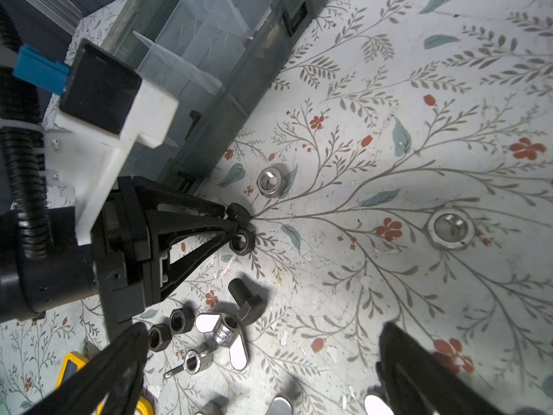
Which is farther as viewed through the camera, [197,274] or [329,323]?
[197,274]

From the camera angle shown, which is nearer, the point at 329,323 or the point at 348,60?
the point at 329,323

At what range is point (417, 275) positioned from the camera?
0.160 m

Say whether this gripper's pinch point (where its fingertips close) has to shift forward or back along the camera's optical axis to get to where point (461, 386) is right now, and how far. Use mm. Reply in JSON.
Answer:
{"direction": "back", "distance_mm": 27}

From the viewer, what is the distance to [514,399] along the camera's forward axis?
0.432ft

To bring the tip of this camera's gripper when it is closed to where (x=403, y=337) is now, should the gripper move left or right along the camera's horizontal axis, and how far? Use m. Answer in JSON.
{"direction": "right", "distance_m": 0.052}

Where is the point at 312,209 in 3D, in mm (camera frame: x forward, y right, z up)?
(198, 29, -1)

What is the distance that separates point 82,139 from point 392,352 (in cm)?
16.9

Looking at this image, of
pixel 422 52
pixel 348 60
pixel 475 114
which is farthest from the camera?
pixel 348 60

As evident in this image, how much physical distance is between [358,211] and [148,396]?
255 millimetres

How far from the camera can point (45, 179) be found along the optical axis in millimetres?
115

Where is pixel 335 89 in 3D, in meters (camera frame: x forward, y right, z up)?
(0.213, 0.053, 0.101)

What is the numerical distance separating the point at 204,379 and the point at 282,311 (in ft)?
0.304

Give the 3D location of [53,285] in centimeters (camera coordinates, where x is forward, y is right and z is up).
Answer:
(12.3, -12.4, -4.1)

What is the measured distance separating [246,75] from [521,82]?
202 mm

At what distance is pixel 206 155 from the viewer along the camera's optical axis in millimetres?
237

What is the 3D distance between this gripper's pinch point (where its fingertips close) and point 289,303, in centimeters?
9.8

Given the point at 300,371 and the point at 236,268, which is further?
the point at 236,268

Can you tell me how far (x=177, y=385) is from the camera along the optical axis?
0.212 m

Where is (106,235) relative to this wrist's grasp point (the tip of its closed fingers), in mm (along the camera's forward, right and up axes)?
(30, -89, 34)

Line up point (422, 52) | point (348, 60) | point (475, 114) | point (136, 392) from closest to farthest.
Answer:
point (136, 392)
point (475, 114)
point (422, 52)
point (348, 60)

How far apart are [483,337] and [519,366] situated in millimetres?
17

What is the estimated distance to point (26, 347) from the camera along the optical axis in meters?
0.324

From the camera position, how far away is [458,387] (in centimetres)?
6.8

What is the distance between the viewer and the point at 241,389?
189mm

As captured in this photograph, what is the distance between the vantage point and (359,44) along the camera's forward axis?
21.3 cm

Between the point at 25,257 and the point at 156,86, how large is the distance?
10.9cm
